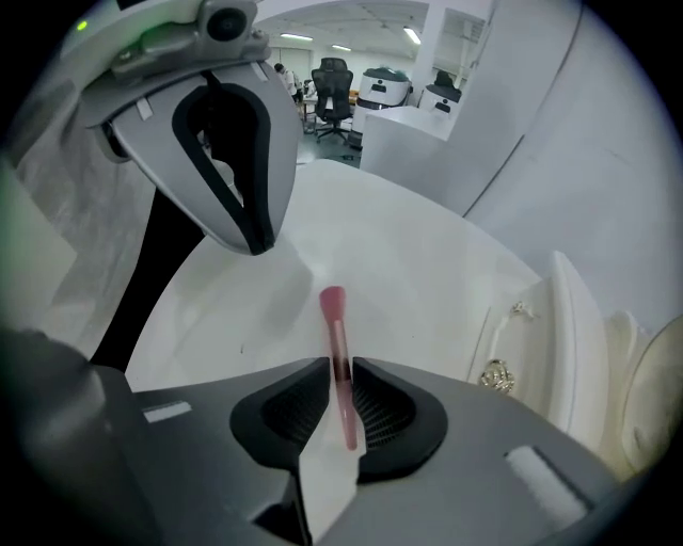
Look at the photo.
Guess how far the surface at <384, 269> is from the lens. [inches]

Approximately 5.9 inches

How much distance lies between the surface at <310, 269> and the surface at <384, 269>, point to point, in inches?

Approximately 2.8 inches

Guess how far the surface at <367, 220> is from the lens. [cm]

Approximately 18.0 centimetres

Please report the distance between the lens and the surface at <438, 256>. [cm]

Approximately 16.3 centimetres

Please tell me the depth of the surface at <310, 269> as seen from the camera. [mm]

Approximately 146 millimetres

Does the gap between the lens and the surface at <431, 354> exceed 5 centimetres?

Yes

